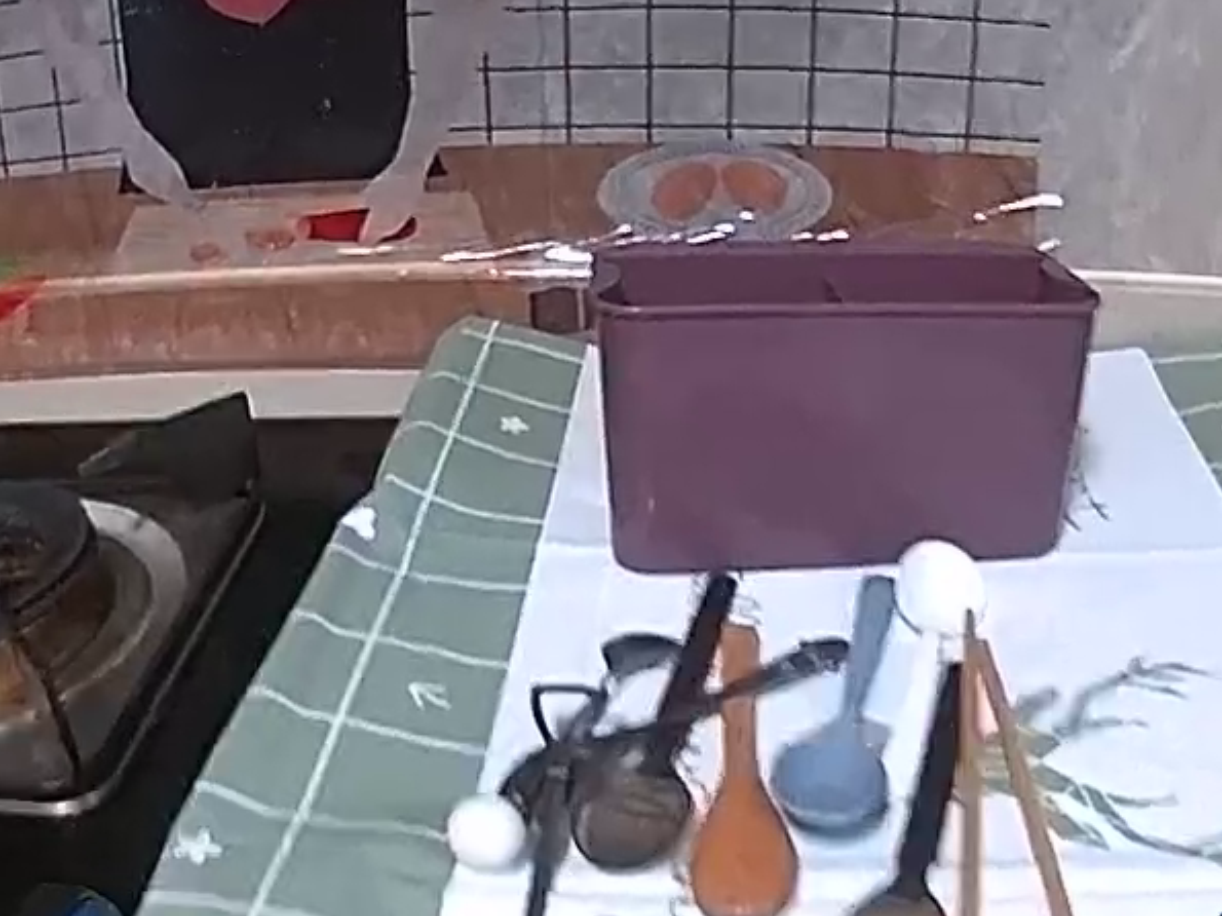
| object width the purple bin | 7.2 inches |
| closer one (the grey spoon @ (822, 779), the purple bin) | the grey spoon |
